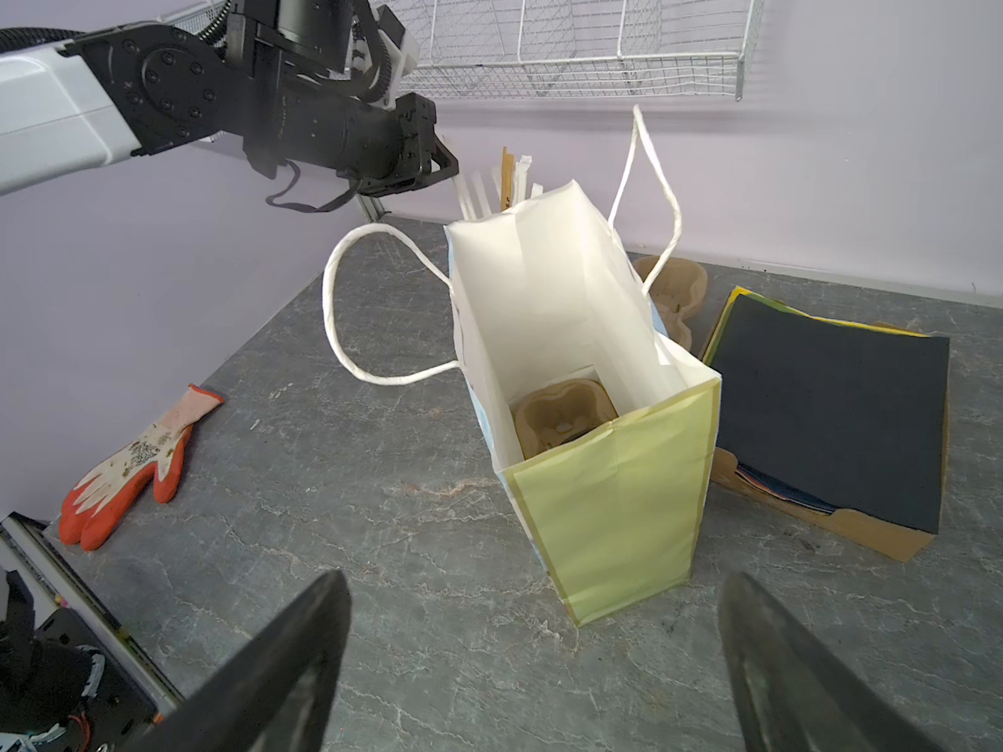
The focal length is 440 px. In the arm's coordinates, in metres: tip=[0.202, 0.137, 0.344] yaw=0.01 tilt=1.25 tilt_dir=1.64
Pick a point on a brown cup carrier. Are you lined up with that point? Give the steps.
Brown cup carrier: pixel (570, 407)
Where the gripper would land if lowered vertically: (613, 744)
Error right in the image ≈ -0.007 m
Error up in the image ≈ 0.273 m
Image right, in the arm's axes = (cos(yaw), sin(yaw)) = (cos(0.01), sin(0.01)) = (1.000, 0.010)
Image up, in the arm's axes = (-sin(yaw), cos(yaw)) = (-0.010, 1.000)
Move = error right × image right + error up × image up = -0.007 × (1.000, 0.010) + 0.273 × (-0.010, 1.000) = (-0.010, 0.273) m
New position = tip + move = (0.202, 0.137) + (-0.010, 0.273) = (0.192, 0.410) m
Length of the move = √((-0.010)² + 0.273²) = 0.273 m
Lined up (within 0.02 m)? 0.273 ≥ 0.02, so no
